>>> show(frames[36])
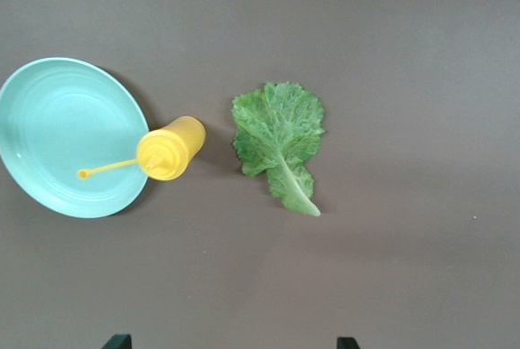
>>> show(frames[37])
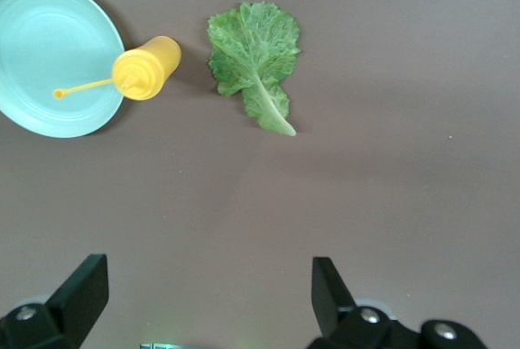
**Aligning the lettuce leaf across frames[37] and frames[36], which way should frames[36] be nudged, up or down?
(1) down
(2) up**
(2) up

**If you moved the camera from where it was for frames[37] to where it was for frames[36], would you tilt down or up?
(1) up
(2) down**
(1) up

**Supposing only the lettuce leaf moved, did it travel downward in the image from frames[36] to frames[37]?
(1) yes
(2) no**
(2) no

